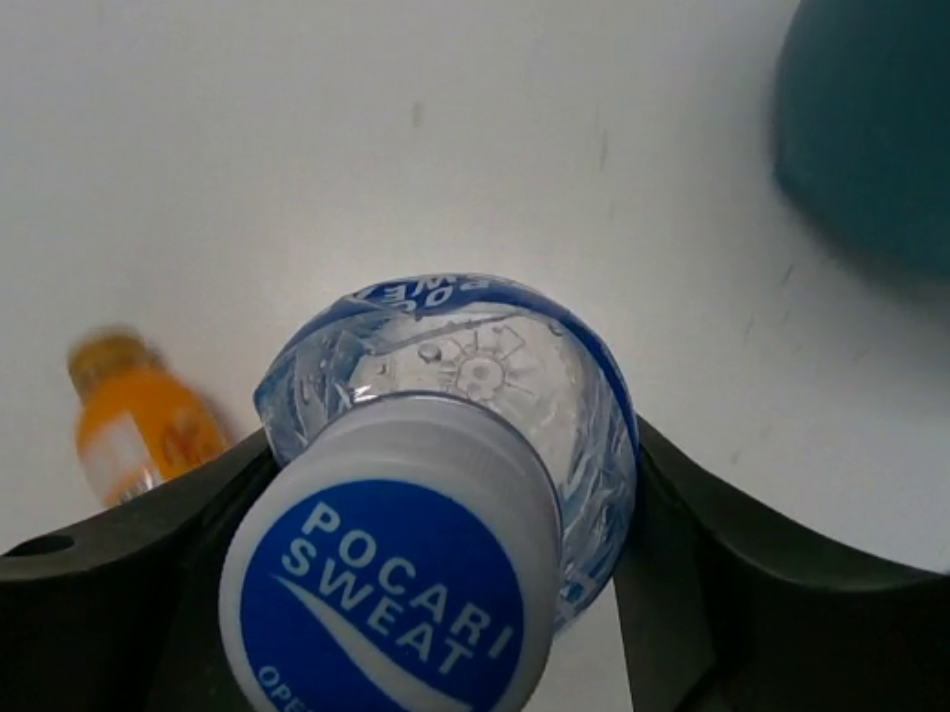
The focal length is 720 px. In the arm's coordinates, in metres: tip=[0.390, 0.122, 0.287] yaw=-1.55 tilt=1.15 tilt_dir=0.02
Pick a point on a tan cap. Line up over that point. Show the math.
Tan cap: at (116, 348)
Where the gripper would land: (466, 420)
Gap right in the picture ≈ -0.205 m
Gap up in the picture ≈ 0.073 m
Picture right, in the arm's axes = (cos(yaw), sin(yaw)) = (cos(-1.55), sin(-1.55)) = (0.021, -1.000)
Picture up, in the arm's axes = (-sin(yaw), cos(yaw)) = (1.000, 0.021)
Move = gap right × picture right + gap up × picture up = -0.205 × (0.021, -1.000) + 0.073 × (1.000, 0.021) = (0.069, 0.207) m
New position = tip + move = (0.390, 0.122) + (0.069, 0.207) = (0.459, 0.329) m
Distance to move = √(0.069² + 0.207²) = 0.218 m
Already lined up (within 0.02 m)? 0.218 ≥ 0.02, so no
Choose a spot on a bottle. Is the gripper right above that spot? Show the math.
Bottle: at (149, 431)
Where the gripper would land: (466, 420)
Gap right in the picture ≈ -0.169 m
Gap up in the picture ≈ 0.026 m
Picture right, in the arm's axes = (cos(yaw), sin(yaw)) = (cos(-1.55), sin(-1.55)) = (0.021, -1.000)
Picture up, in the arm's axes = (-sin(yaw), cos(yaw)) = (1.000, 0.021)
Move = gap right × picture right + gap up × picture up = -0.169 × (0.021, -1.000) + 0.026 × (1.000, 0.021) = (0.022, 0.170) m
New position = tip + move = (0.390, 0.122) + (0.022, 0.170) = (0.412, 0.292) m
Distance to move = √(0.022² + 0.170²) = 0.171 m
Lined up (within 0.02 m)? 0.171 ≥ 0.02, so no
